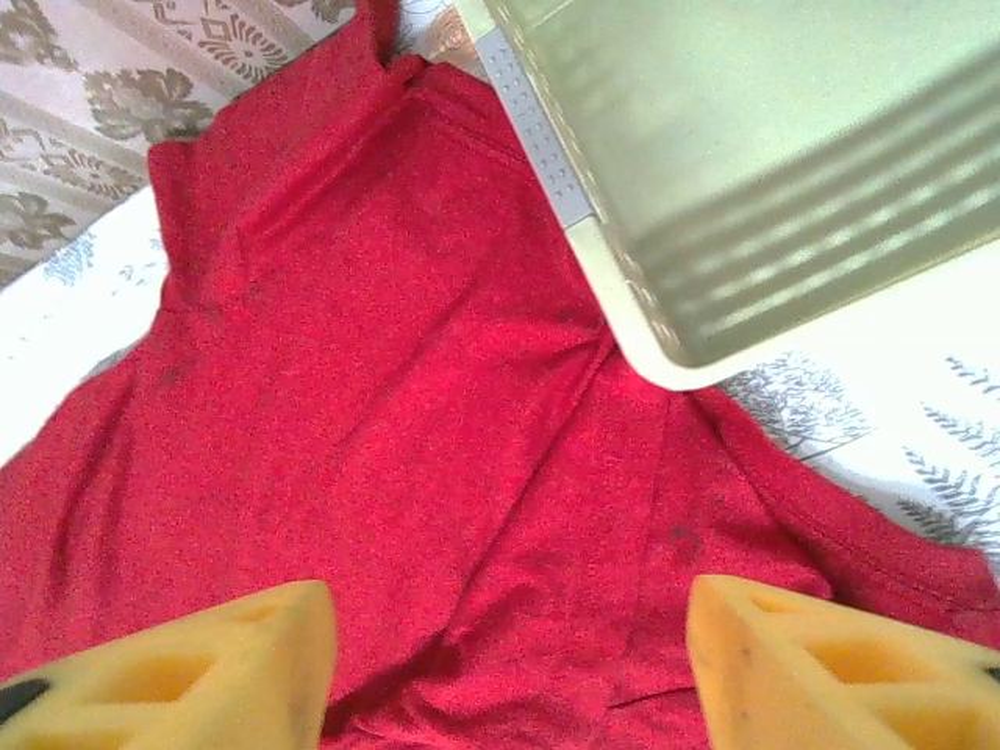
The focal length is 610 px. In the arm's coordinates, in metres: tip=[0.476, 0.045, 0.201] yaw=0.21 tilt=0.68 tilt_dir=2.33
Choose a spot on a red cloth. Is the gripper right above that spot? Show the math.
Red cloth: pixel (380, 399)
Where the gripper would land: (672, 507)
Gap right in the picture ≈ -0.143 m
Gap up in the picture ≈ 0.052 m
Picture right, in the arm's axes = (cos(yaw), sin(yaw)) = (cos(0.21), sin(0.21)) = (0.978, 0.208)
Picture up, in the arm's axes = (-sin(yaw), cos(yaw)) = (-0.208, 0.978)
Move = gap right · picture right + gap up · picture up = -0.143 · (0.978, 0.208) + 0.052 · (-0.208, 0.978) = (-0.151, 0.021) m
New position = tip + move = (0.476, 0.045) + (-0.151, 0.021) = (0.325, 0.066) m
Length of the move = √((-0.151)² + 0.021²) = 0.152 m
Lined up (within 0.02 m)? 0.152 ≥ 0.02, so no
